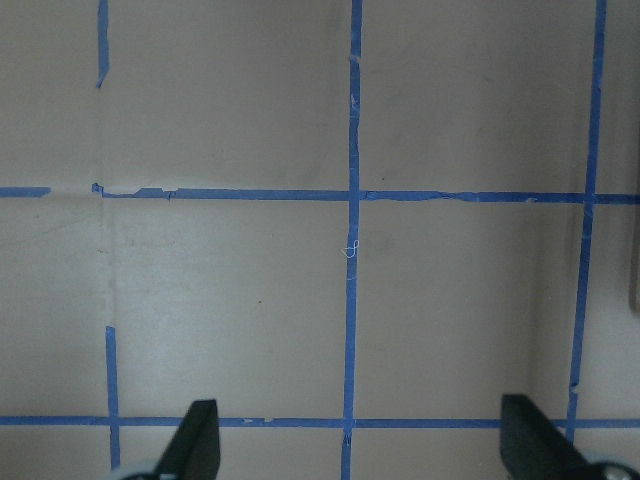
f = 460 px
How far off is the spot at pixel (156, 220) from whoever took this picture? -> 18.1 inches.
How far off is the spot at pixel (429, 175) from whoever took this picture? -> 18.1 inches.
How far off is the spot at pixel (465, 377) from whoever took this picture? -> 19.1 inches.
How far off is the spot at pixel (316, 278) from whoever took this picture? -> 18.5 inches.
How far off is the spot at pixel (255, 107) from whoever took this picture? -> 17.7 inches.
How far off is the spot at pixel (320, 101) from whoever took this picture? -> 17.7 inches.
